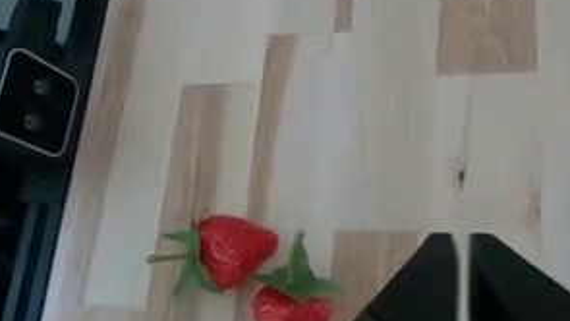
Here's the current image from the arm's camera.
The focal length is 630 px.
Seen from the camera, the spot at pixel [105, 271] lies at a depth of 31.8 centimetres.
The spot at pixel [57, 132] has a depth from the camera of 33.1 centimetres.
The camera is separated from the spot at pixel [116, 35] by 36.1 centimetres.
